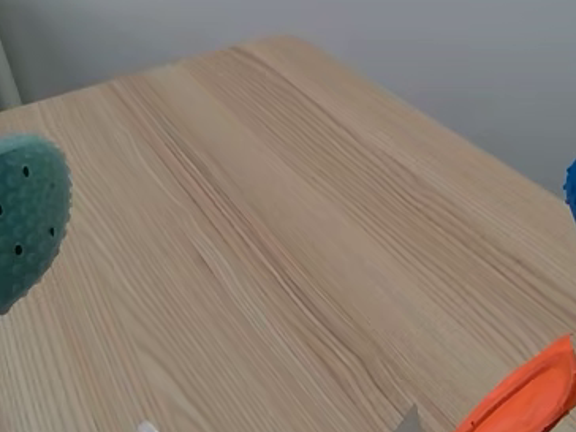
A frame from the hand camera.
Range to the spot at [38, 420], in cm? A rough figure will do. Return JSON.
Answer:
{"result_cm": 37}
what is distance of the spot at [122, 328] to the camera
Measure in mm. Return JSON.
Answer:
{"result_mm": 417}
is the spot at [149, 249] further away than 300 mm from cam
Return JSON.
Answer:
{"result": true}
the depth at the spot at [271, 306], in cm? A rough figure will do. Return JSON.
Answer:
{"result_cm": 42}
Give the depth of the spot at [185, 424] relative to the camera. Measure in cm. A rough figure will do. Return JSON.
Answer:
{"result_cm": 36}
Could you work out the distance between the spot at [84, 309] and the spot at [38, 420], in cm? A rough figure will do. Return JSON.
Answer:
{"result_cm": 8}
